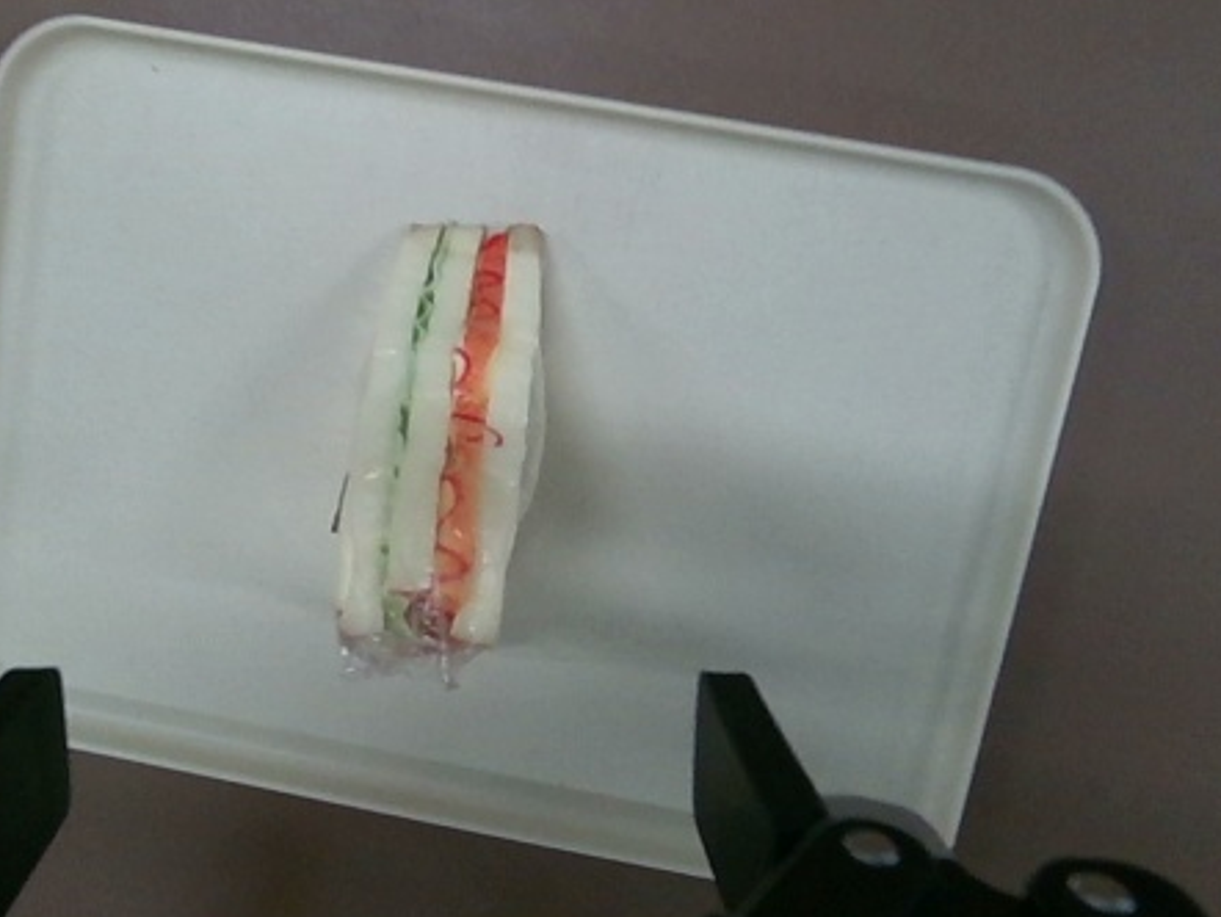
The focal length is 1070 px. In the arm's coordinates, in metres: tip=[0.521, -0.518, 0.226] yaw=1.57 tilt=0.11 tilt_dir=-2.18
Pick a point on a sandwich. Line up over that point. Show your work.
Sandwich: pixel (443, 446)
Spot straight below the gripper: (466, 476)
Error right in the picture ≈ -0.007 m
Error up in the picture ≈ 0.008 m
Picture right, in the arm's axes = (cos(yaw), sin(yaw)) = (cos(1.57), sin(1.57)) = (0.001, 1.000)
Picture up, in the arm's axes = (-sin(yaw), cos(yaw)) = (-1.000, 0.001)
Move = error right · picture right + error up · picture up = -0.007 · (0.001, 1.000) + 0.008 · (-1.000, 0.001) = (-0.008, -0.007) m
New position = tip + move = (0.521, -0.518) + (-0.008, -0.007) = (0.513, -0.525) m
Distance to move = √((-0.008)² + (-0.007)²) = 0.011 m
Already lined up (within 0.02 m)? 0.011 < 0.02, so yes
